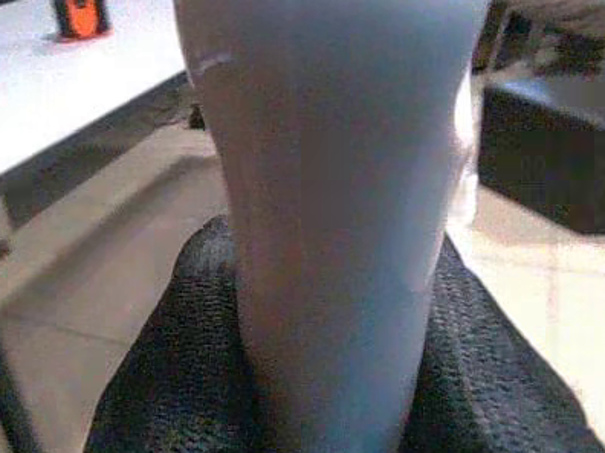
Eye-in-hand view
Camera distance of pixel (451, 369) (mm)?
In this image, the depth of pixel (451, 369) is roughly 66 mm.
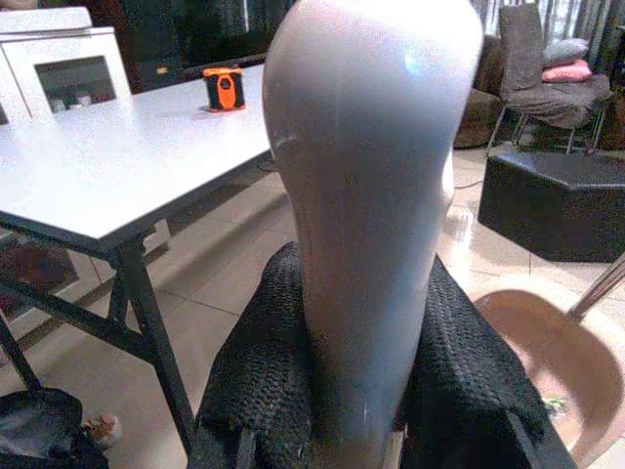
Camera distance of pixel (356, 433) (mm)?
In this image, the depth of pixel (356, 433) is roughly 67 mm.
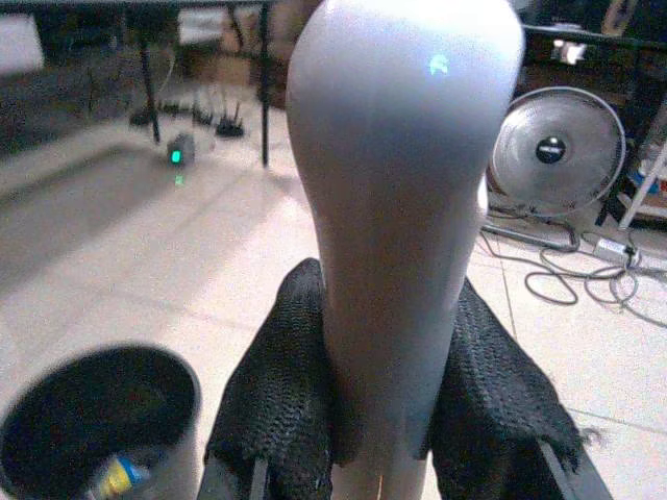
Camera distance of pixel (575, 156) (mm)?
In this image, the depth of pixel (575, 156) is roughly 1277 mm.
